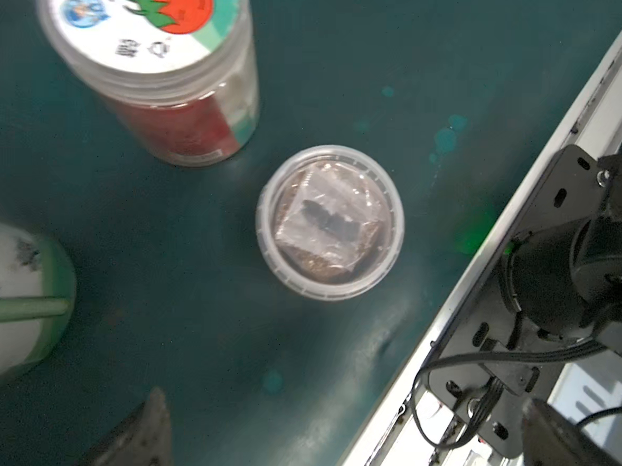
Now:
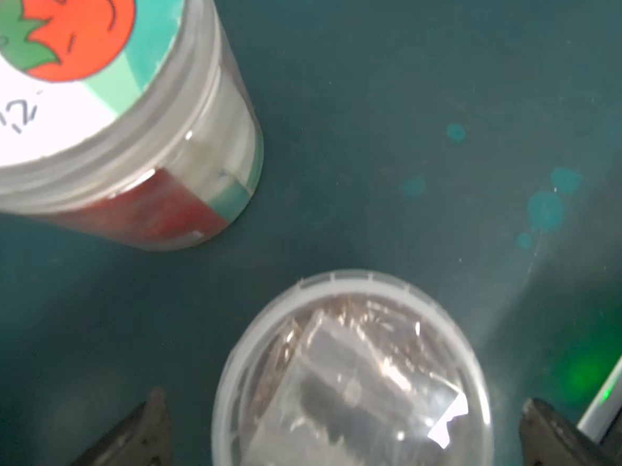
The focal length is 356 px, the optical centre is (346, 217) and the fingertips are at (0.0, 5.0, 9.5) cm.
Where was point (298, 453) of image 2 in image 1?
[304, 234]
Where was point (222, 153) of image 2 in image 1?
[244, 92]
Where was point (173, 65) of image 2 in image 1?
[237, 28]
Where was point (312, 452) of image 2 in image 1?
[312, 234]
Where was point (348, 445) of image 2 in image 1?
[330, 231]
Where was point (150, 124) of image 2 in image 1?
[222, 59]
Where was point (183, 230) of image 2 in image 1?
[212, 146]
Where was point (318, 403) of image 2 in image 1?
[313, 212]
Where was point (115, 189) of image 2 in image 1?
[199, 95]
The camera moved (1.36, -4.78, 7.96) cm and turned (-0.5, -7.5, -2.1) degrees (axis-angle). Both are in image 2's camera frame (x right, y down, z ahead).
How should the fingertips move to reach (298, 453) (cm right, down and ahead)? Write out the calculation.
In image 1: (304, 234)
Lens distortion: small
Without the rotation = (304, 234) rotated by (0.5, 7.5, 2.1) degrees = (350, 230)
Parallax in y = 230 - 453 = -223 px
Pixels from centre = 230 - 217 = 13 px
Depth = (focal length · move down - pixels from centre · move ahead) / parallax = (356 · (-4.78) - 13 · 7.96) / (-223) = (-1701.68 - 103.48) / (-223) = -1805.16 / (-223) = 8.1 cm
Right of the camera ≈ -1.1 cm
Down from the camera ≈ 5.0 cm
From the fingertips = (right, down, depth) - fingertips = (-1.1, 5.0, 8.1) - (0.0, 5.0, 9.5) = (-1.1, 0.0, -1.4) cm
Would the fingertips close on that exact spot? yes
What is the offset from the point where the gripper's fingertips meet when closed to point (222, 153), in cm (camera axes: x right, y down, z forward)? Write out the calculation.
In image 1: (244, 92)
Lens distortion: small
Without the rotation = (244, 92) rotated by (0.5, 7.5, 2.1) degrees = (297, 89)
Parallax in x = 297 - 222 = 75 px
Pixels from centre = 297 - 346 = -49 px
Depth = (focal length · move right - pixels from centre · move ahead) / parallax = (356 · 1.36 - (-49) · 7.96) / 75 = (484.16 - (-390.04)) / 75 = 874.2 / 75 = 11.7 cm
Right of the camera ≈ -4.1 cm
Down from the camera ≈ -1.9 cm
From the fingertips = (right, down, depth) - fingertips = (-4.1, -1.9, 11.7) - (0.0, 5.0, 9.5) = (-4.1, -6.9, 2.2) cm
Would the fingertips close on that exact spot? no
